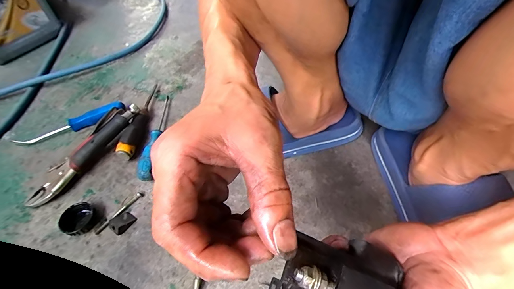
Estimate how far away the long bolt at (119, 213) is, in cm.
39.0
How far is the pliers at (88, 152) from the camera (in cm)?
45.4
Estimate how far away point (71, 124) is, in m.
0.493
